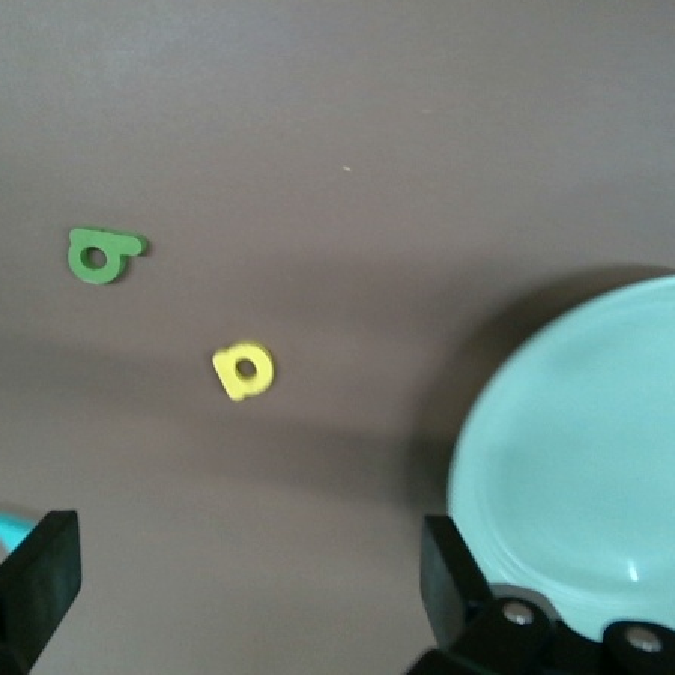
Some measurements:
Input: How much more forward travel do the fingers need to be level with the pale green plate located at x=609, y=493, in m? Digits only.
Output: 0.113
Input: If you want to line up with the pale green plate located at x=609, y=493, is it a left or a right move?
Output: right
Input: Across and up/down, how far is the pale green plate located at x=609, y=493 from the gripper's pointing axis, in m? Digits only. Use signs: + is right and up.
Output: [0.166, -0.040]
